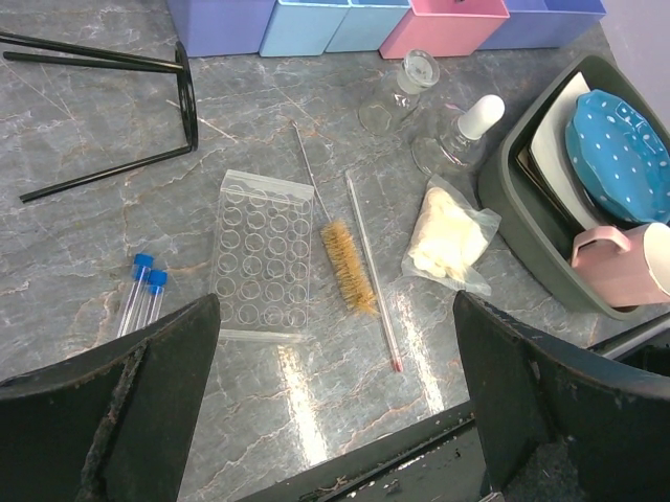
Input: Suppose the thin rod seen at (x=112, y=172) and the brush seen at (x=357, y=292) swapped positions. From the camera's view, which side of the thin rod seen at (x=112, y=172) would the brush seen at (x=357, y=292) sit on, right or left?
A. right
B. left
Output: B.
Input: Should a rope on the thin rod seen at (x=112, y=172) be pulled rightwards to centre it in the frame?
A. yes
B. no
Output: A.
